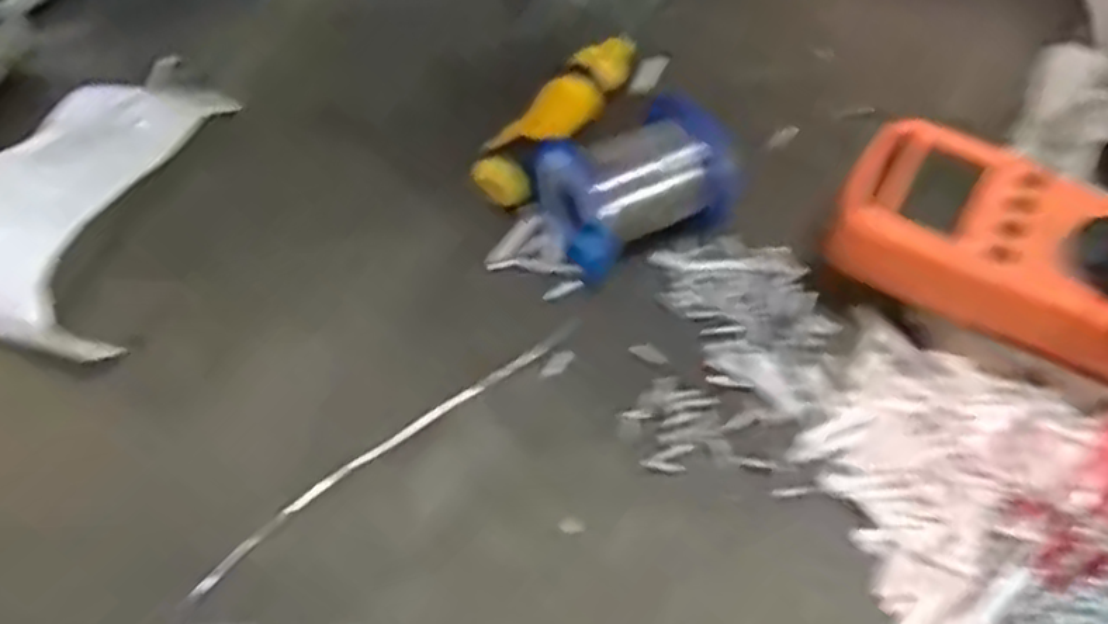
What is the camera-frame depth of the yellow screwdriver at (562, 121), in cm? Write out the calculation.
Edges: (620, 36), (485, 197)
Physical size across the line of sight ≈ 10.3 cm
Size in the image = sqrt((620 - 485)^2 + (197 - 36)^2) = 210 px
Focal length ≈ 940 px
Depth = focal length * physical size / size in the image = 940 * 10.3 / 210 = 46.1 cm
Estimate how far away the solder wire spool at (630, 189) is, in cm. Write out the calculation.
Edges: (544, 222), (731, 144)
Physical size across the line of sight ≈ 9.1 cm
Size in the image = sqrt((731 - 544)^2 + (222 - 144)^2) = 203 px
Depth = focal length * physical size / size in the image = 940 * 9.1 / 203 = 42.1 cm
